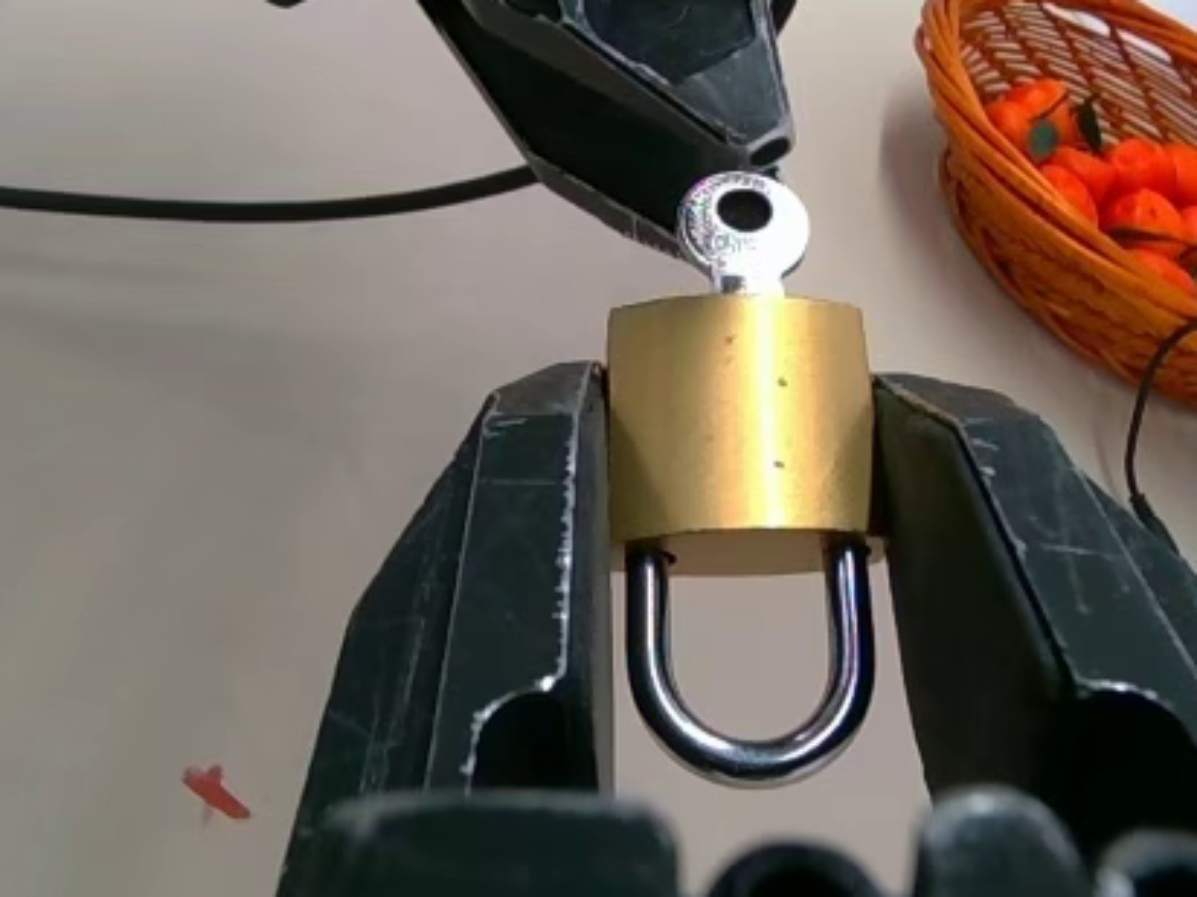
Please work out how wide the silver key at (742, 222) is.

0.5in

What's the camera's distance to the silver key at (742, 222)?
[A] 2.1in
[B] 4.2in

B

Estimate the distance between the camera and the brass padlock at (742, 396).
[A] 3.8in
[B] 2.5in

A

